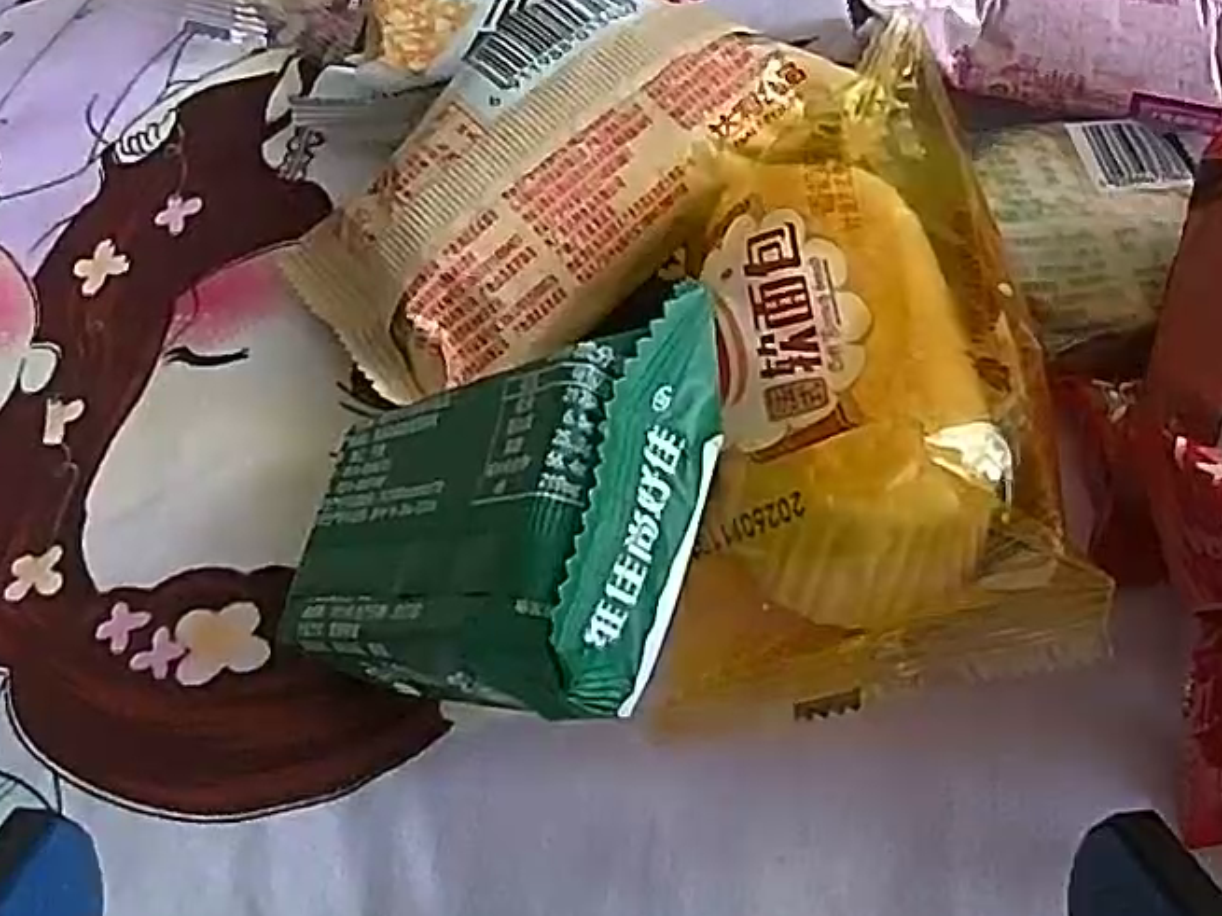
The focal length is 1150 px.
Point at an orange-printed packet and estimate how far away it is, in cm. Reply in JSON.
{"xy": [564, 219], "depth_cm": 19.0}
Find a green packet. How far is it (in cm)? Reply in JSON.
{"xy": [508, 517], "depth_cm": 13.9}
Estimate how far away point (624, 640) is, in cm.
13.9
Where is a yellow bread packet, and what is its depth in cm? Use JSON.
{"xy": [866, 405], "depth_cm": 15.1}
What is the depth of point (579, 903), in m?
0.16
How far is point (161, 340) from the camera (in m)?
0.23
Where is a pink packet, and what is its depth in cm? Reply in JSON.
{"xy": [1088, 32], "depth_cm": 18.8}
